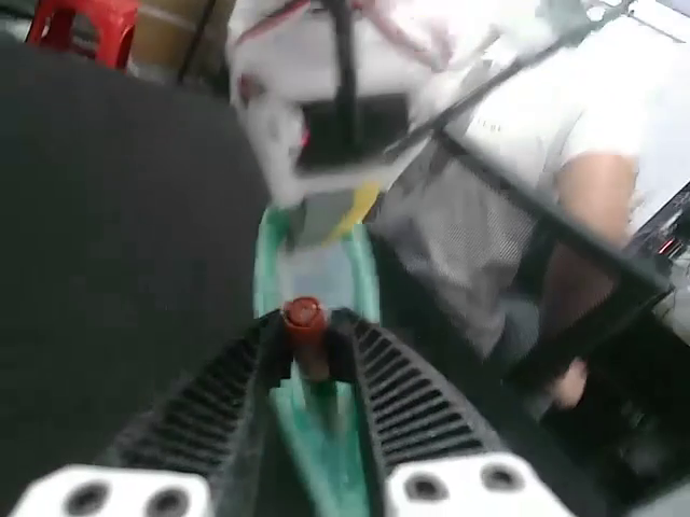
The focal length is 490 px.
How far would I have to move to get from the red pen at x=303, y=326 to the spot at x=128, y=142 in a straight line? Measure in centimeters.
43.2

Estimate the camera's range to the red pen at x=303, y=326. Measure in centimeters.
12.8

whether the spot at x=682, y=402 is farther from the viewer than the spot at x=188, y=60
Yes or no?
No

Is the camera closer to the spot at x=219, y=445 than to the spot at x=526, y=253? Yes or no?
Yes

